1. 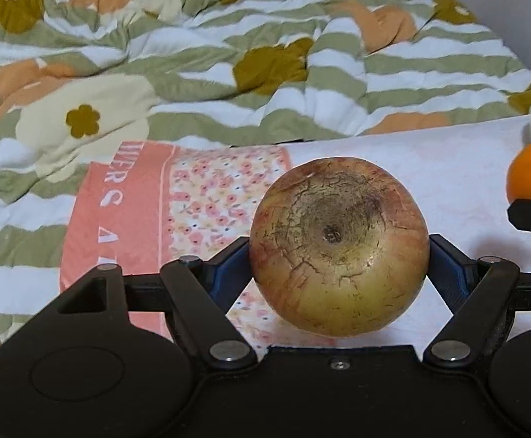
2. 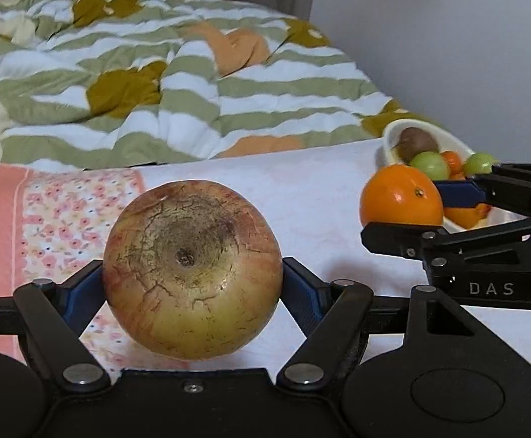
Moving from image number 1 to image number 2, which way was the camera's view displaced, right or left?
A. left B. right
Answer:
B
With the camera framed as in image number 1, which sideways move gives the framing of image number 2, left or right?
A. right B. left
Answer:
A
